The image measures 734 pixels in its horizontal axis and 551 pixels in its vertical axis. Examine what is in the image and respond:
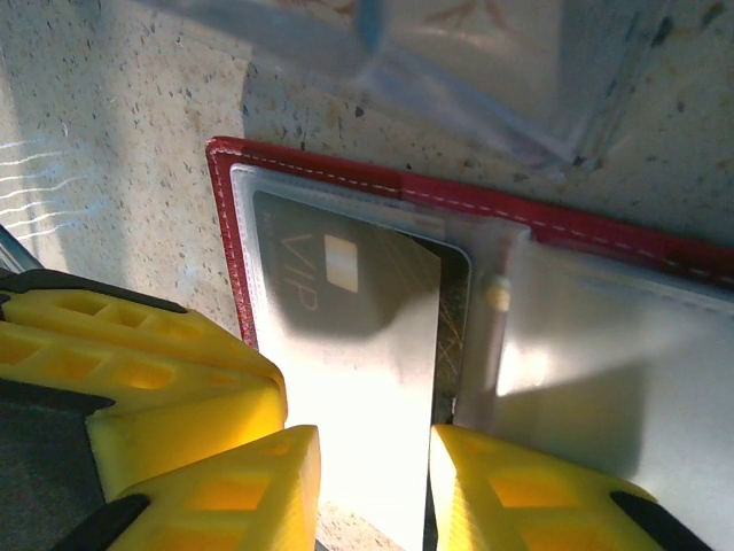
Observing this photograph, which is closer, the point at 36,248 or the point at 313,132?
the point at 313,132

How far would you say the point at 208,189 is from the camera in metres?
0.134

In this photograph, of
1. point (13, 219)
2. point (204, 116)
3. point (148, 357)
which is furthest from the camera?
point (13, 219)

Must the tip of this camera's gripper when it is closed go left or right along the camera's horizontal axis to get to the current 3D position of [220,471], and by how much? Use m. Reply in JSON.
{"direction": "left", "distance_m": 0.025}

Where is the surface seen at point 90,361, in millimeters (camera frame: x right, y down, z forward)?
(-53, 15, 84)

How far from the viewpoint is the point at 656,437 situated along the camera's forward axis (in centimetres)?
6.3

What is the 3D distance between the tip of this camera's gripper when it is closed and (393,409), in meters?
0.010

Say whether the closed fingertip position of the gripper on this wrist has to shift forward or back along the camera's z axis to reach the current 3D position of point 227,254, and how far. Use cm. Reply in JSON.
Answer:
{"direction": "forward", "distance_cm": 3.5}

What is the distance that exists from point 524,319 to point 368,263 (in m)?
0.031

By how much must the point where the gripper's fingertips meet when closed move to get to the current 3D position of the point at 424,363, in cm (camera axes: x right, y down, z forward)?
(1.0, -1.8, -0.5)

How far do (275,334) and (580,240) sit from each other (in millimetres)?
82

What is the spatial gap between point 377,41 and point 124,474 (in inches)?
3.27

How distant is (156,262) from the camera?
18.7 cm

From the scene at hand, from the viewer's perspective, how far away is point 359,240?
85 mm

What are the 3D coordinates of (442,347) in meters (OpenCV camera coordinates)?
(0.014, 0.012, 0.083)

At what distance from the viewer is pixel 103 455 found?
7.1cm

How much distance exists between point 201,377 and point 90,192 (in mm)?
169

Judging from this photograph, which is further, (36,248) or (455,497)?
(36,248)

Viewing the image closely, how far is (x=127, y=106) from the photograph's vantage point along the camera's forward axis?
0.486ft

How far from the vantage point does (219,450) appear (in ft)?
0.285

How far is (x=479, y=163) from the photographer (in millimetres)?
71

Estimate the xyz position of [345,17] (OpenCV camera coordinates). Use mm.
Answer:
(-4, -46, 78)

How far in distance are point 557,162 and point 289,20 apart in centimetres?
5.9

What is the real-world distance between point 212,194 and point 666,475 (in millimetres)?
125

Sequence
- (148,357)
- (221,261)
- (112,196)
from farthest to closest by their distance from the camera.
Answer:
(112,196) > (221,261) > (148,357)

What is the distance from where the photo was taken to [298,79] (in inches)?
3.58

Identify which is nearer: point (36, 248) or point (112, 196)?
point (112, 196)
